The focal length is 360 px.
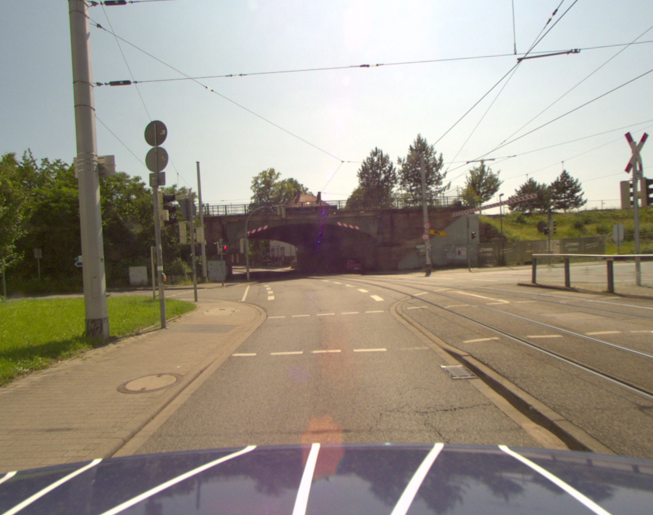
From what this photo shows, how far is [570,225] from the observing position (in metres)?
47.9

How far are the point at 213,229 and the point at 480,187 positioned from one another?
119 feet

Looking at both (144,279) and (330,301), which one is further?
(144,279)

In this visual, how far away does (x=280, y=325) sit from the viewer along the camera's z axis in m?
9.16

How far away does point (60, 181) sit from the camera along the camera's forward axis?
87.1 feet

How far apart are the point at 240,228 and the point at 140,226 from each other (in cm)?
908

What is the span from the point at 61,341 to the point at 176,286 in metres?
19.2

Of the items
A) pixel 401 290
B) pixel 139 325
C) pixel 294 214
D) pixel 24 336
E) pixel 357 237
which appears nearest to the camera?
pixel 24 336

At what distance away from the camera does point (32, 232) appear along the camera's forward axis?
901 inches

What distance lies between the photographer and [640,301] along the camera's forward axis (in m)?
9.47

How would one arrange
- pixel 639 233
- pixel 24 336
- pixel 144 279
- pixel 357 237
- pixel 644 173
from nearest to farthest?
pixel 24 336
pixel 644 173
pixel 144 279
pixel 357 237
pixel 639 233

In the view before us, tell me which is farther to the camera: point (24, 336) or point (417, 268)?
point (417, 268)

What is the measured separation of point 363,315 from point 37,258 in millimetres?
23963

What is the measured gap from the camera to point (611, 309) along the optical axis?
8969 millimetres

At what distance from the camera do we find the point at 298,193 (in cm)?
7724

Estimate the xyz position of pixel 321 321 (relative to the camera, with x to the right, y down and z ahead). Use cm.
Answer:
(-14, 166, 935)

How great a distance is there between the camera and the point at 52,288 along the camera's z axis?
22.8 meters

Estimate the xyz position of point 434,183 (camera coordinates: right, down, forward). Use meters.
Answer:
(11.36, -7.90, 39.10)

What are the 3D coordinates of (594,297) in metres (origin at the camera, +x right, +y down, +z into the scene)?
(7.77, 1.16, 10.79)

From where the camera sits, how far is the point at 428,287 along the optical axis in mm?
16417

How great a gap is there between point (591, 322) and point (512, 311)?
76.1 inches

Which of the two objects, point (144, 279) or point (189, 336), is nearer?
point (189, 336)

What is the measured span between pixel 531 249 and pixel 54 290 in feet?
116
